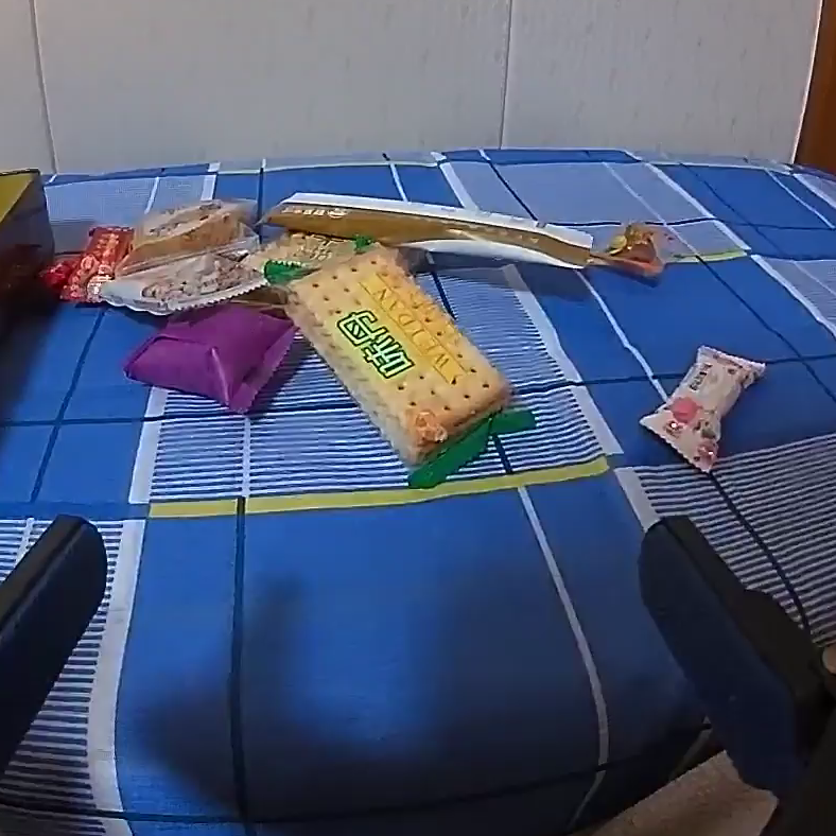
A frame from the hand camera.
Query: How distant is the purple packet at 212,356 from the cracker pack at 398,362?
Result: About 71 mm.
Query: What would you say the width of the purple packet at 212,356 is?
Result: About 39 mm.
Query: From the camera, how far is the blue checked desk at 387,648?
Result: About 172 mm.
